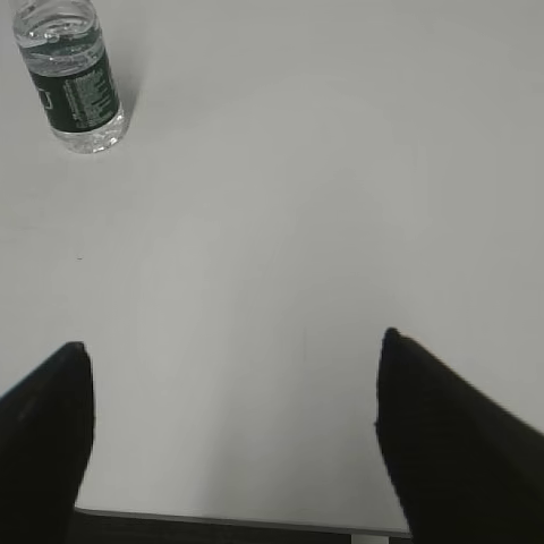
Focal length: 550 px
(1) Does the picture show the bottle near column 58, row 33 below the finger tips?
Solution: No.
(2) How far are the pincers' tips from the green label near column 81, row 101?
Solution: Around 35.4cm to the green label near column 81, row 101.
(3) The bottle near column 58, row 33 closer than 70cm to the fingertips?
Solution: yes
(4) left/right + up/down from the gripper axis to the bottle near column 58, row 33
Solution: It's 11.6cm left and 5.0cm up in the gripper's frame.
